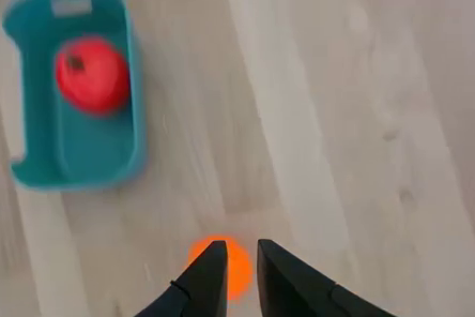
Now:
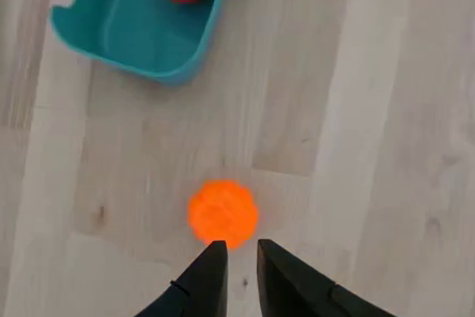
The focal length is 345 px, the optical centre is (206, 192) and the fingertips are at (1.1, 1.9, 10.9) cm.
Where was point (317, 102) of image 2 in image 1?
[256, 140]
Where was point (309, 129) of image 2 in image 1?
[261, 164]
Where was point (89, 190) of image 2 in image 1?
[99, 294]
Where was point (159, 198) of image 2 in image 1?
[161, 277]
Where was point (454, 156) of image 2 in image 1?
[392, 132]
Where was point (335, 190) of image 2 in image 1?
[307, 204]
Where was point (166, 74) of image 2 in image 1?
[122, 173]
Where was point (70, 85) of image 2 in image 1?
[49, 217]
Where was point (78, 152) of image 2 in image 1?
[77, 268]
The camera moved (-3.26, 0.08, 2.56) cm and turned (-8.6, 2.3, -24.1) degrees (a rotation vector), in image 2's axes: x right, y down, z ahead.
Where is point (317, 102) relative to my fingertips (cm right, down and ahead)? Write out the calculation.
Same point in image 1: (256, 140)
Lens distortion: small
Without the rotation = (256, 140) rotated by (8.6, -2.3, 24.1) degrees = (272, 111)
Disparity in x = 272 - 317 = -45 px
Pixels from centre = 272 - 206 = 66 px
Depth = (focal length × move right - pixels from centre × move ahead) / disparity = (345 × (-3.26) - 66 × 2.56) / (-45) = (-1124.7 - 168.96) / (-45) = -1293.66 / (-45) = 28.7 cm
Right of the camera = (x - centre x) × depth / focal length = (317 - 206) × 28.7 / 345 = 9.2 cm
Down from the camera = (y - centre y) × depth / focal length = (102 - 192) × 28.7 / 345 = -7.5 cm
From the fingertips = (right, down, depth) - fingertips = (9.2, -7.5, 28.7) - (1.1, 1.9, 10.9) = (8.1, -9.4, 17.8) cm
If I closed now, would that point be between the fingertips? no
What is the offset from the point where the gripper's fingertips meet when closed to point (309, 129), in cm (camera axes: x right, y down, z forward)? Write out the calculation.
Same point in image 1: (261, 164)
Lens distortion: small
Without the rotation = (261, 164) rotated by (8.6, -2.3, 24.1) degrees = (266, 135)
Disparity in x = 266 - 309 = -43 px
Pixels from centre = 266 - 206 = 60 px
Depth = (focal length × move right - pixels from centre × move ahead) / disparity = (345 × (-3.26) - 60 × 2.56) / (-43) = (-1124.7 - 153.6) / (-43) = -1278.3 / (-43) = 29.7 cm
Right of the camera = (x - centre x) × depth / focal length = (309 - 206) × 29.7 / 345 = 8.9 cm
Down from the camera = (y - centre y) × depth / focal length = (129 - 192) × 29.7 / 345 = -5.4 cm
From the fingertips = (right, down, depth) - fingertips = (8.9, -5.4, 29.7) - (1.1, 1.9, 10.9) = (7.8, -7.3, 18.8) cm
If I closed now, would that point be between the fingertips? no
